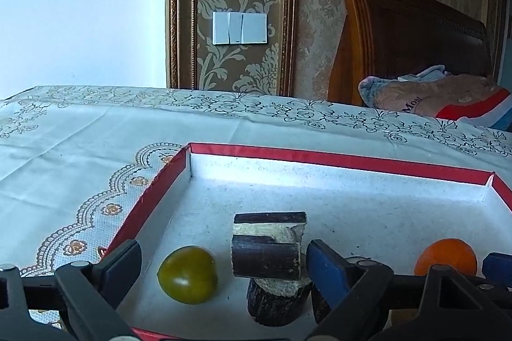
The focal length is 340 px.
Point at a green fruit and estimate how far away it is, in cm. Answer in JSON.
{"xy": [186, 274], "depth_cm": 17.5}
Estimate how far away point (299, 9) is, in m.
1.02
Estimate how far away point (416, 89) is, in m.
1.01
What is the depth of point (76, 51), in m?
0.75
